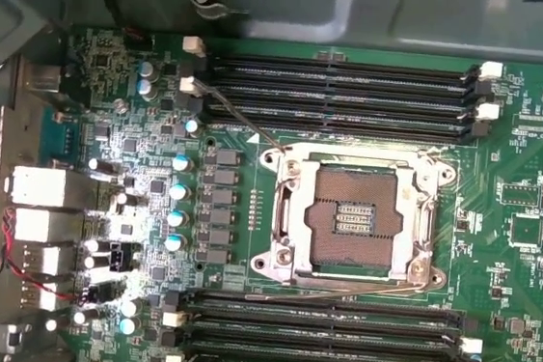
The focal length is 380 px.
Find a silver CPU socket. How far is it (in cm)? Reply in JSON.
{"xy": [352, 218], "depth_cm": 20.3}
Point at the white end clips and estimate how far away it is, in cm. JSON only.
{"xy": [470, 344], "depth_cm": 18.6}
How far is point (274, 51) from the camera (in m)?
0.202
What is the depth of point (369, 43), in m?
0.199
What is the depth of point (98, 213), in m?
0.205
